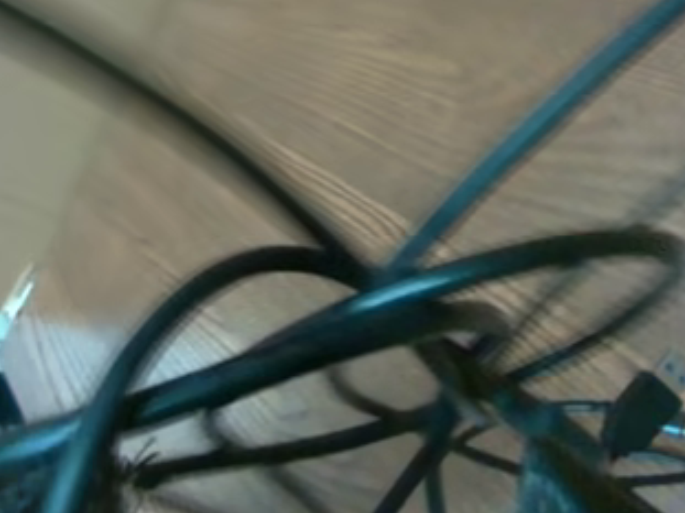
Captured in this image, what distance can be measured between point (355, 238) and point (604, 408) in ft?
0.760

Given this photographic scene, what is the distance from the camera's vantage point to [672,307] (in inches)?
15.63

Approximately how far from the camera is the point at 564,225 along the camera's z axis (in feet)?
1.479

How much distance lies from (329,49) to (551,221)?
11.43 inches

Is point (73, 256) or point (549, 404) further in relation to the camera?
point (73, 256)

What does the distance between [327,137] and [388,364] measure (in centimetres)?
21.1

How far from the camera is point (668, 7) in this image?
0.440 m

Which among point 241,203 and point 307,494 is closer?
point 307,494

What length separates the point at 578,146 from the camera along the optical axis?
1.502 feet

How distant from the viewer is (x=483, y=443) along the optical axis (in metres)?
0.452

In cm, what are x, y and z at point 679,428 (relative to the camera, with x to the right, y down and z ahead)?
(17.5, 8.9, 38.1)

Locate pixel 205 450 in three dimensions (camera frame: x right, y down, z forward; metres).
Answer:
(-0.116, 0.164, 0.616)

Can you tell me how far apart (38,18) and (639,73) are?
0.659 m

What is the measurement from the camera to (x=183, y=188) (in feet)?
2.436

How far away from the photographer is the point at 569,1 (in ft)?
1.601

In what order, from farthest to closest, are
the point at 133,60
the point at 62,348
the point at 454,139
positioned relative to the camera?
the point at 133,60 > the point at 62,348 > the point at 454,139

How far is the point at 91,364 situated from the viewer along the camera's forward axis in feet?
2.528

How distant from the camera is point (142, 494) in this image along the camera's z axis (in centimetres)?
66.0

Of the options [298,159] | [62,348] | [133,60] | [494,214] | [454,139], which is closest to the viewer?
[494,214]

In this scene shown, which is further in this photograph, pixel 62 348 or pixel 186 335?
pixel 62 348

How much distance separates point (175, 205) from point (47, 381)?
269mm

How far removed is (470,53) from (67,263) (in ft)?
1.876

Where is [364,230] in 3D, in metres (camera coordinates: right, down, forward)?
(0.017, -0.021, 0.560)
